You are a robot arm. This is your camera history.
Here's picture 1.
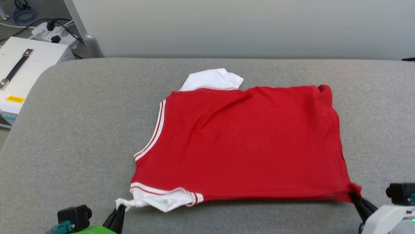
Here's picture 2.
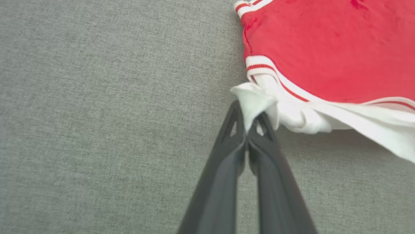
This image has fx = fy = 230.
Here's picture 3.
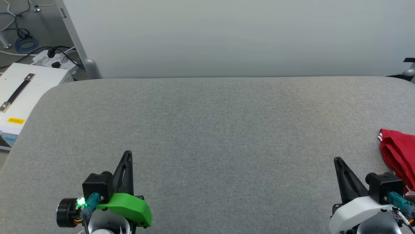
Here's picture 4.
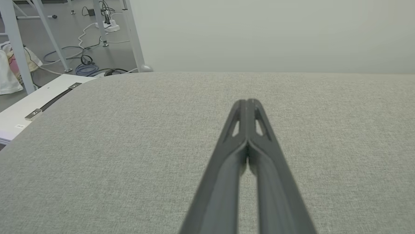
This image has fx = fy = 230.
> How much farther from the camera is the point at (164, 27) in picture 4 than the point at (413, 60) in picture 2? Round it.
47 cm
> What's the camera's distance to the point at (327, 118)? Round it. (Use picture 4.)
About 32 cm
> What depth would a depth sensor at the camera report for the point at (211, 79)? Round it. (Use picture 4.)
About 45 cm
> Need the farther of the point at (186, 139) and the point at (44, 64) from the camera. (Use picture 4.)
The point at (44, 64)
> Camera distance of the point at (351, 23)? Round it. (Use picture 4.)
About 55 cm
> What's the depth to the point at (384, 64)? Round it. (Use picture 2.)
About 20 cm
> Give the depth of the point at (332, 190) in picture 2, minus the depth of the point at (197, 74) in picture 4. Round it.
-32 cm
